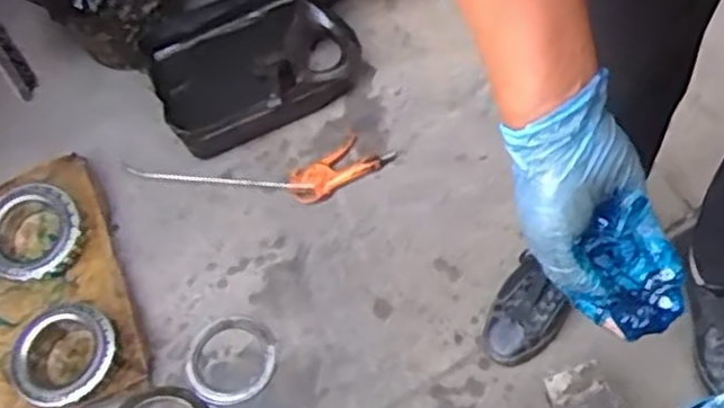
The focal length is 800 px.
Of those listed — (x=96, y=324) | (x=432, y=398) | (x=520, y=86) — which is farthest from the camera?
(x=96, y=324)

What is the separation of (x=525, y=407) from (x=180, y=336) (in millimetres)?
481

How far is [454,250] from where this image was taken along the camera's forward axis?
44.38 inches

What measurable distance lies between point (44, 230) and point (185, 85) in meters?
0.311

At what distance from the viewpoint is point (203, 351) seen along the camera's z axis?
3.687 feet

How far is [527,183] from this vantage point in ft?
1.480

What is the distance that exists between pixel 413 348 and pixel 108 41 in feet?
2.094

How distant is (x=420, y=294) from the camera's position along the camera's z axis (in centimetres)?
111.4

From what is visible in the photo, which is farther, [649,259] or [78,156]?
[78,156]

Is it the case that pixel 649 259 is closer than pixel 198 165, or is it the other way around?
pixel 649 259

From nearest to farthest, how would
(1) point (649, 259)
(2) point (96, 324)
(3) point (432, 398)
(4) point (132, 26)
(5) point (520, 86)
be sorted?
(5) point (520, 86)
(1) point (649, 259)
(3) point (432, 398)
(2) point (96, 324)
(4) point (132, 26)

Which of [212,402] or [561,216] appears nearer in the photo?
[561,216]

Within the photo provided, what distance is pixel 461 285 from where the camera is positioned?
110.3cm

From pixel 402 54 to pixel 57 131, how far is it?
533mm

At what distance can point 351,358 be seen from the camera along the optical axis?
1.094 metres

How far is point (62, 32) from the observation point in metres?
1.375

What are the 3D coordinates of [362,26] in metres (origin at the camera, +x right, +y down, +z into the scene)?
(0.007, -0.284, 1.336)

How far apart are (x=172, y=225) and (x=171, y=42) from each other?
1.015 feet

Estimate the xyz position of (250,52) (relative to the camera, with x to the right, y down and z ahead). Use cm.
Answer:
(-17.6, -24.8, 140.6)

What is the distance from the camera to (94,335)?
115.3cm

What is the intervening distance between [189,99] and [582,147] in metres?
1.027

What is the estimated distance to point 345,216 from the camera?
1184 millimetres

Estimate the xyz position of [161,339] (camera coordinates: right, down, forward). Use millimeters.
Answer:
(-267, 188, 1143)
